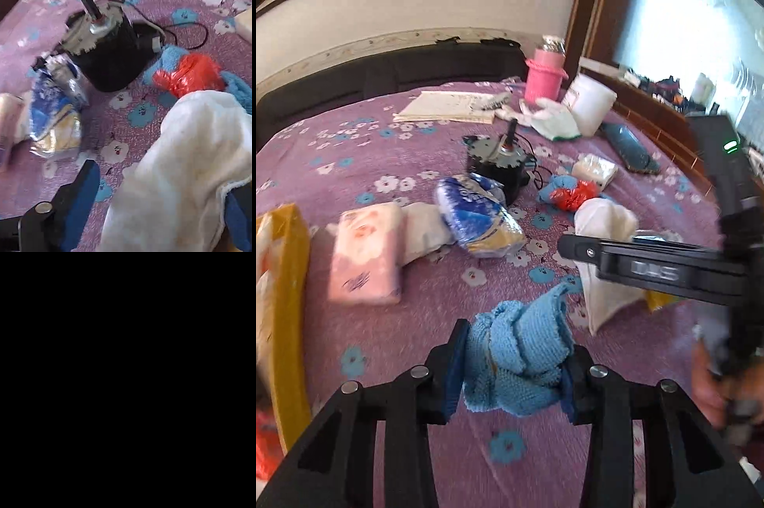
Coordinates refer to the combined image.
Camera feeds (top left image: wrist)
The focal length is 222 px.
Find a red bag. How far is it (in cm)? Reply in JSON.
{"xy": [187, 74], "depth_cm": 12.8}
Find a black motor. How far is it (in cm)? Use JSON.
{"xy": [104, 49], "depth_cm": 15.6}
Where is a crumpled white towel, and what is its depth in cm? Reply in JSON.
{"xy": [187, 182], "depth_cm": 9.6}
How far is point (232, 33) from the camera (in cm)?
17.8
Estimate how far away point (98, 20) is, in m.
0.159
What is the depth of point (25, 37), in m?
0.359
